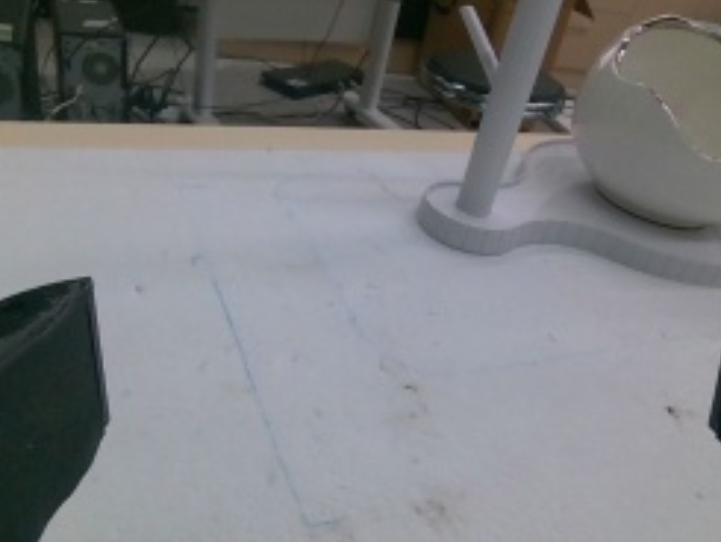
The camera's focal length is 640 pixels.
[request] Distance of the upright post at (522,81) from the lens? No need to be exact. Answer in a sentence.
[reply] The photo places the upright post at (522,81) at a depth of 315mm.
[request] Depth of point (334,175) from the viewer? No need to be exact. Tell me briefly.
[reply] Point (334,175) lies at roughly 395mm from the camera.
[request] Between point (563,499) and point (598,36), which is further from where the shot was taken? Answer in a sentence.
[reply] When point (598,36) and point (563,499) are compared by camera distance, the farther is point (598,36).
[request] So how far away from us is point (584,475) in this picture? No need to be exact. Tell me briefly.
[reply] Point (584,475) lies at roughly 234mm from the camera.
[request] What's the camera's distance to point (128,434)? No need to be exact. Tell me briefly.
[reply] From the lens, point (128,434) is about 207mm away.
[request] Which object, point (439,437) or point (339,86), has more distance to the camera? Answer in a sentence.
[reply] Between point (439,437) and point (339,86), the greater distance from the camera belongs to point (339,86).
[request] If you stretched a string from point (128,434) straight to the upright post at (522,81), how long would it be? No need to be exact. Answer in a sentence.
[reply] The upright post at (522,81) lies at a distance from point (128,434) of about 239mm.
